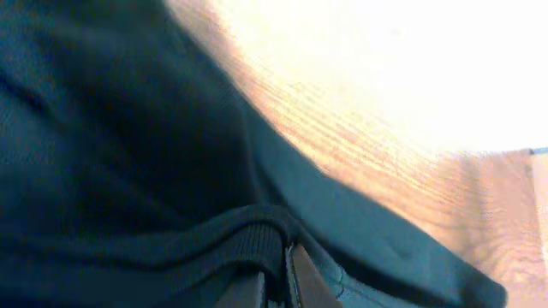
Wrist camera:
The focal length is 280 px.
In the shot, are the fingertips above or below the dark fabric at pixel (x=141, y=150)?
The fingertips appear below the dark fabric at pixel (x=141, y=150) in the shot.
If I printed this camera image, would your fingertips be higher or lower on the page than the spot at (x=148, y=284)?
The fingertips are higher in the camera image.
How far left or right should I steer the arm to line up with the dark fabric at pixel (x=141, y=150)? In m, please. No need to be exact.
Best guess: 0.06 metres left.
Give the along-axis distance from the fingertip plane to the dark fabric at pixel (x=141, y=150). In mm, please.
Around 42 millimetres to go.
